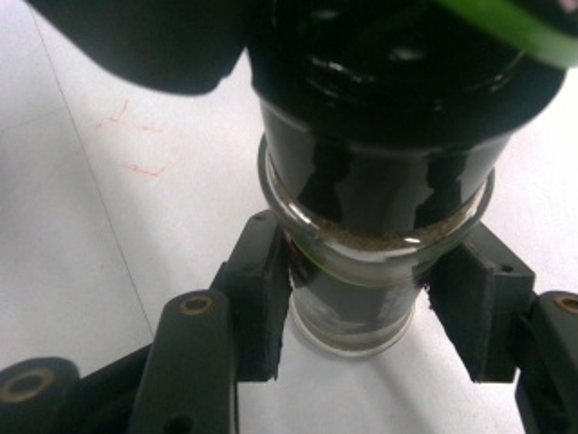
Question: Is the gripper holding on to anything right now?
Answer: Yes, its dark fingers are around a glass jar with a black top.

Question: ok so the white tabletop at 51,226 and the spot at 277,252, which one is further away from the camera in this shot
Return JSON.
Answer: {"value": "white tabletop at 51,226"}

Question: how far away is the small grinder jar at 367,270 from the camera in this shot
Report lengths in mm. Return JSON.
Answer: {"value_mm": 60}

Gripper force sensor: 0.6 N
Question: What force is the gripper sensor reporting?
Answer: 0.6 N

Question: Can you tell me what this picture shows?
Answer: A close-up view from above of a black-topped glass jar between dark gripper fingers, over a white surface with a few faint red marks.

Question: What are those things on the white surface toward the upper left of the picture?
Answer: Faint red marks

